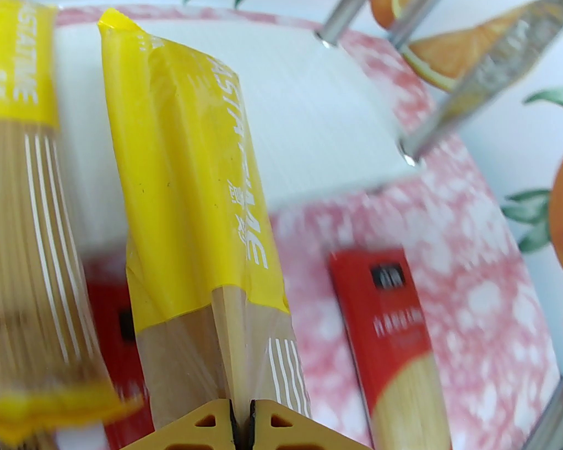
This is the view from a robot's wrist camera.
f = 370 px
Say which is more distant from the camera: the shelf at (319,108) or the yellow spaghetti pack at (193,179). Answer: The shelf
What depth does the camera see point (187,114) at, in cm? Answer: 11.4 cm
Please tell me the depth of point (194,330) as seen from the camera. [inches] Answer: 3.6 in
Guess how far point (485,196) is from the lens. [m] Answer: 0.520 m
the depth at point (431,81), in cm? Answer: 64.2 cm
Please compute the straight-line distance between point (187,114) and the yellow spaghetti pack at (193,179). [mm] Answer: 25 mm
